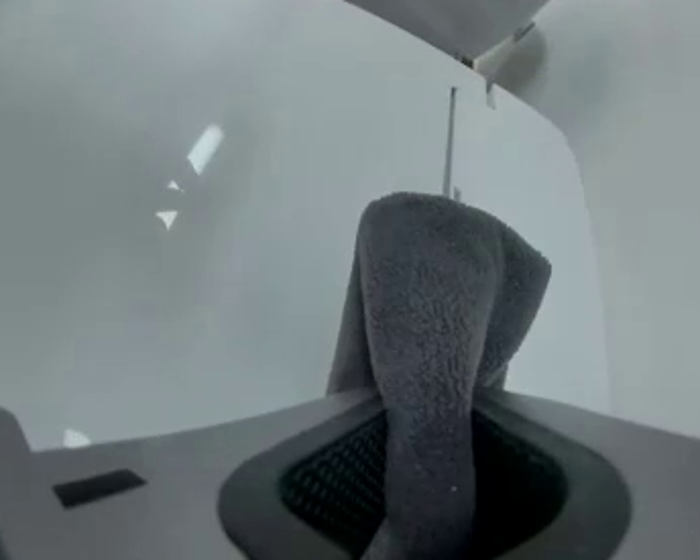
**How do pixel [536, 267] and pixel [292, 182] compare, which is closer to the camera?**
pixel [536, 267]

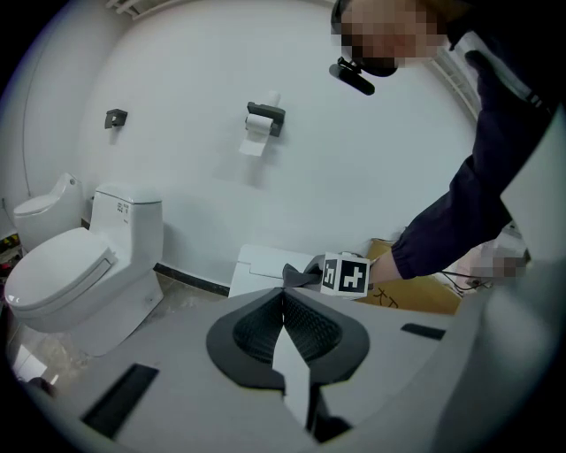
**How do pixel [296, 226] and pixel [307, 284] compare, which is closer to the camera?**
pixel [307, 284]

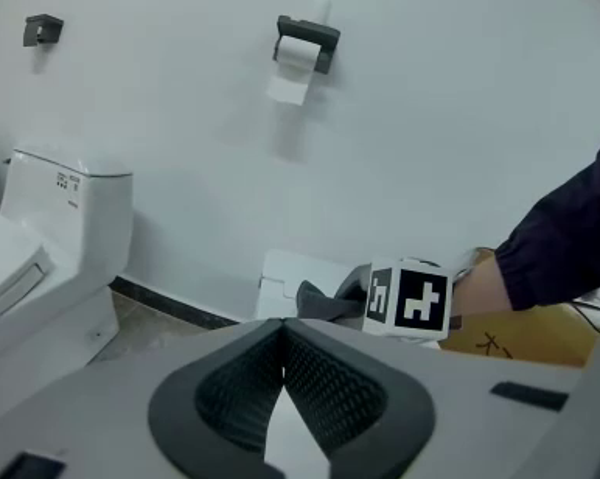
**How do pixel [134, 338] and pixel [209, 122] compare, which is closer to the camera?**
pixel [209, 122]

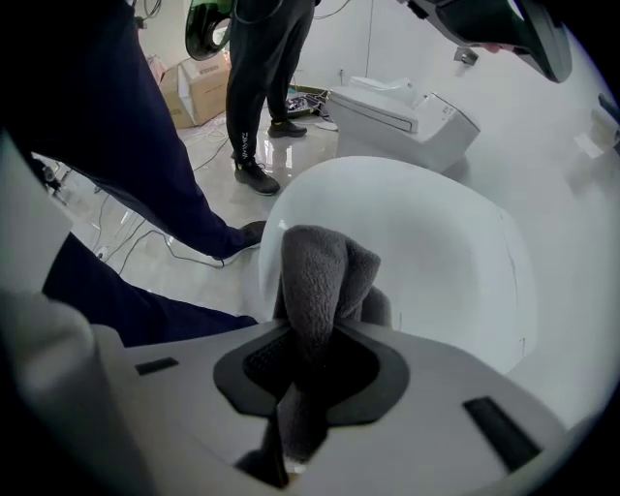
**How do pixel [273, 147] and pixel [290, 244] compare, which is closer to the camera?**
pixel [290, 244]

